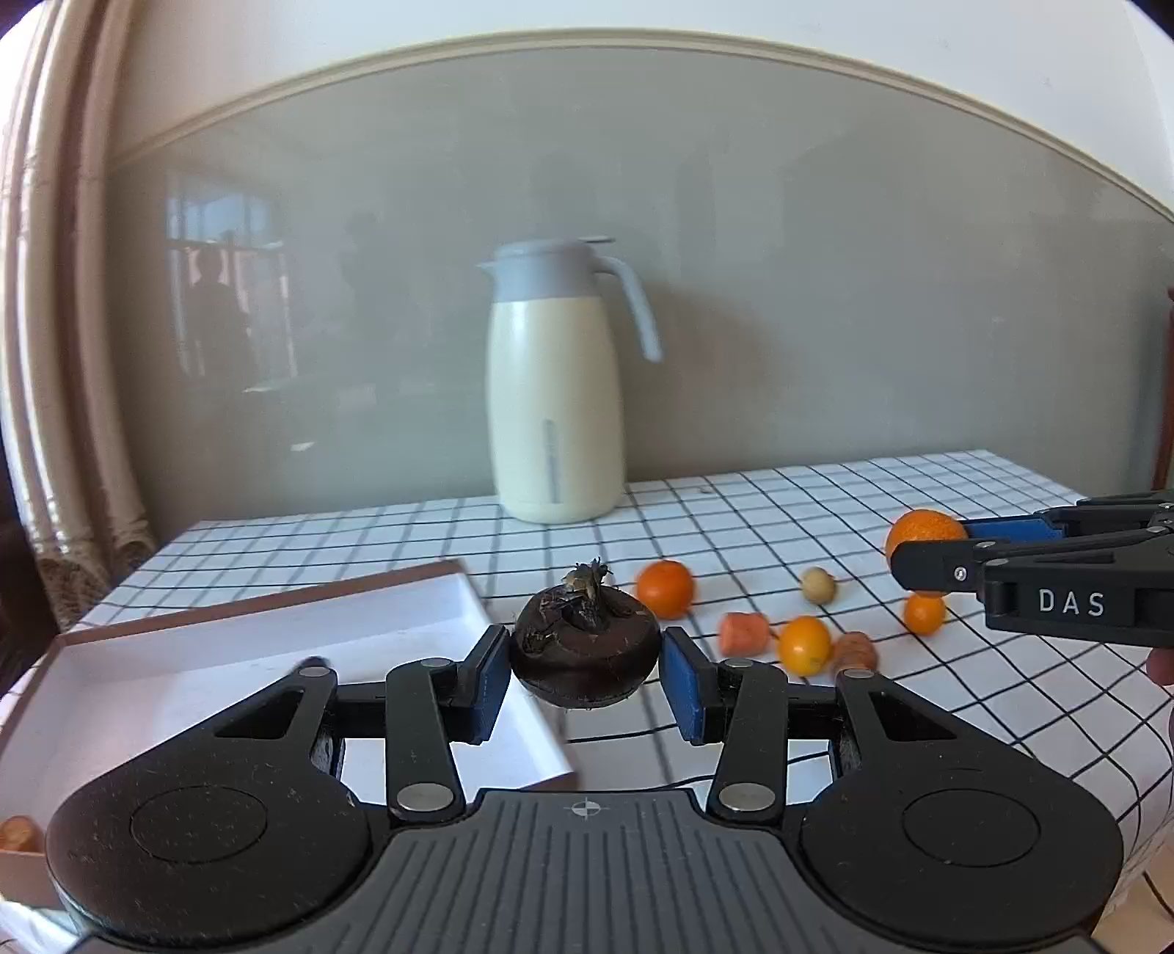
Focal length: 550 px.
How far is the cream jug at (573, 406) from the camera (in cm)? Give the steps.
Real span ~ 27.4 cm
Endpoints: (569, 240), (577, 521)
Span in the image = sqrt((577 - 569)**2 + (521 - 240)**2) = 281 px
Distance from the camera = focal length * real span / span in the image = 550 * 27.4 / 281 = 53.6 cm
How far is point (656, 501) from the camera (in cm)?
59.2
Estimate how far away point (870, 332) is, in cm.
64.0
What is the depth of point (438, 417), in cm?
63.0
